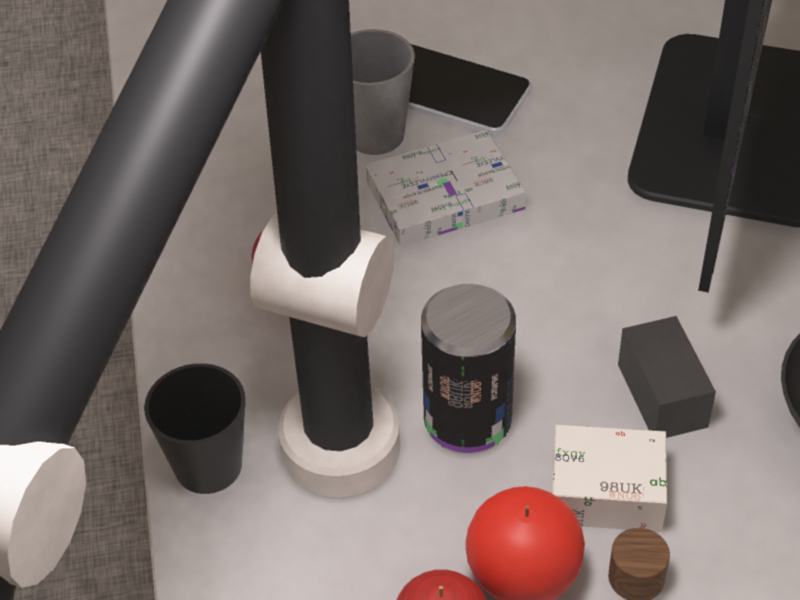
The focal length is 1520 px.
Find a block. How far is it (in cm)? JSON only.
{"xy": [666, 377], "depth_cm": 111.0}
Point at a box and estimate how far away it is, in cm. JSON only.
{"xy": [445, 187], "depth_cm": 127.7}
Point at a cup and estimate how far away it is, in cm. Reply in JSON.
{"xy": [199, 416], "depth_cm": 111.9}
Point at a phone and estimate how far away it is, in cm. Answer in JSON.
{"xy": [465, 91], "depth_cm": 137.6}
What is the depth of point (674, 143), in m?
1.32
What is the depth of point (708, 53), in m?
1.40
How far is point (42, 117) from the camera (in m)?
2.34
